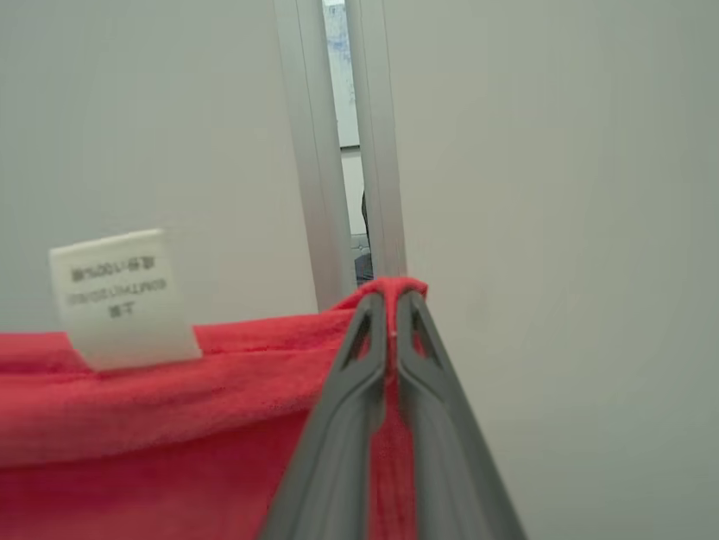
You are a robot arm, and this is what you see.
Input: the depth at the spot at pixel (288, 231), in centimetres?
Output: The depth of the spot at pixel (288, 231) is 38.7 centimetres.
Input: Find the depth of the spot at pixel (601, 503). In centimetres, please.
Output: The spot at pixel (601, 503) appears at a camera distance of 39.8 centimetres.
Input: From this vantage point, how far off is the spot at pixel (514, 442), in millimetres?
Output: The depth of the spot at pixel (514, 442) is 397 millimetres.
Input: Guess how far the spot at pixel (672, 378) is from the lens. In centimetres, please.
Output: The spot at pixel (672, 378) appears at a camera distance of 36.4 centimetres.
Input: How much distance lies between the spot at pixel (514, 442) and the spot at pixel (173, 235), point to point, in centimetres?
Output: The actual distance between the spot at pixel (514, 442) and the spot at pixel (173, 235) is close to 37.3 centimetres.
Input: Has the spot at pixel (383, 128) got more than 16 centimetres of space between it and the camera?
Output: yes
